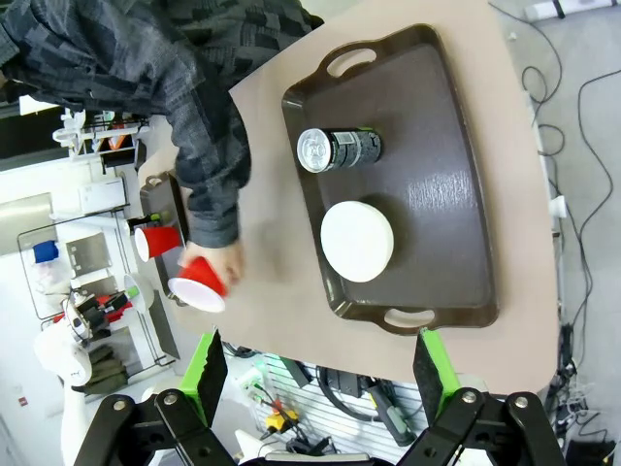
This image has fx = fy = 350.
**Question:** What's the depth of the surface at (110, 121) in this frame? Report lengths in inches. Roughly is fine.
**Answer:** Depth: 110 in.

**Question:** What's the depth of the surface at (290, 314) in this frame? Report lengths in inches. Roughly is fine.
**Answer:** Depth: 28 in.

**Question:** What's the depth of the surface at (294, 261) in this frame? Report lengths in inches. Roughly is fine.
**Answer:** Depth: 26 in.

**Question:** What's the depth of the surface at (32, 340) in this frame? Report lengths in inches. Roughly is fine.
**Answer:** Depth: 125 in.

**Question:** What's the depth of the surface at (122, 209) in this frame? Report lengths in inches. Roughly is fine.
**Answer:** Depth: 163 in.

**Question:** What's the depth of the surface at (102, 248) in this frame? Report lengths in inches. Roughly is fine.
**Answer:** Depth: 156 in.

